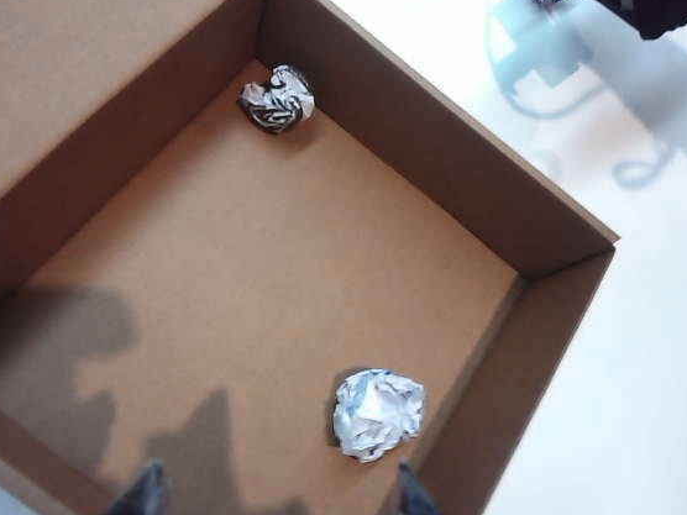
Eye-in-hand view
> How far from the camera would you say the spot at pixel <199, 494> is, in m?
~0.228 m
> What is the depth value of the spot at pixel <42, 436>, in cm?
~21.7 cm
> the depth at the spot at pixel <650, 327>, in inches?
~12.6 in
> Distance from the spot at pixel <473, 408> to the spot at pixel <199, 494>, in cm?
~12.3 cm
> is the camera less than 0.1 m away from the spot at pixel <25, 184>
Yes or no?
no
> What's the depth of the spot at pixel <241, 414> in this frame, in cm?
~24.1 cm
